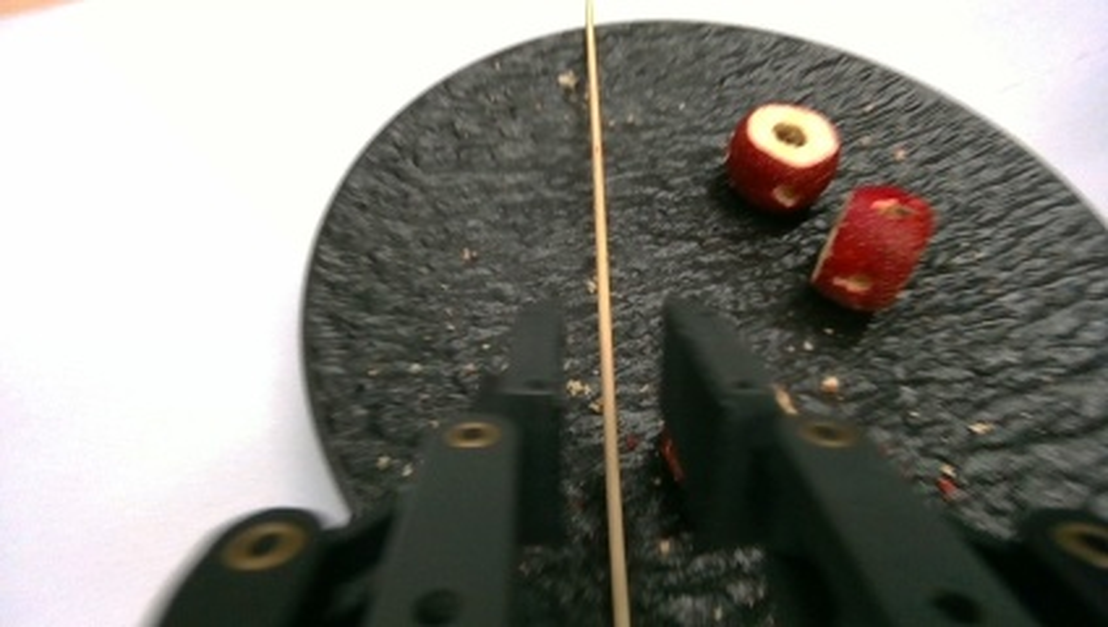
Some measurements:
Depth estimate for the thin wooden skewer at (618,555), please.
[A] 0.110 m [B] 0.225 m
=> [A] 0.110 m
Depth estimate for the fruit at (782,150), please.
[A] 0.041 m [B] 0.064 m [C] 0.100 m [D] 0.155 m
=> [D] 0.155 m
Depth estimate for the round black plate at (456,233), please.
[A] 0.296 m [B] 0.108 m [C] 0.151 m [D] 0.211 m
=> [C] 0.151 m
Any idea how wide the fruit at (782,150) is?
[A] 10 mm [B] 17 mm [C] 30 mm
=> [C] 30 mm
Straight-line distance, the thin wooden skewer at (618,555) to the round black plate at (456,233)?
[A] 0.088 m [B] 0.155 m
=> [A] 0.088 m
